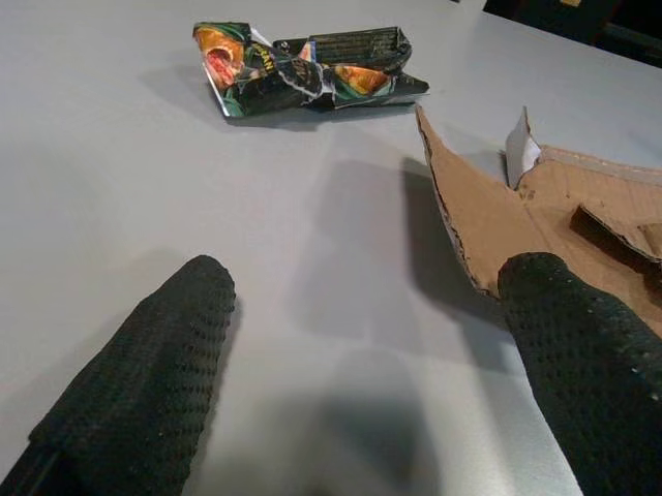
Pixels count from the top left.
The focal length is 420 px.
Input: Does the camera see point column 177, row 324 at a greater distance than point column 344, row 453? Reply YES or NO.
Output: NO.
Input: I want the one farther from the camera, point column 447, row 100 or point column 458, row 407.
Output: Point column 447, row 100.
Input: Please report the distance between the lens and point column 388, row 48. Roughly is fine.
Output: ~25 cm.
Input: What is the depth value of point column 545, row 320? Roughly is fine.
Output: ~8 cm.
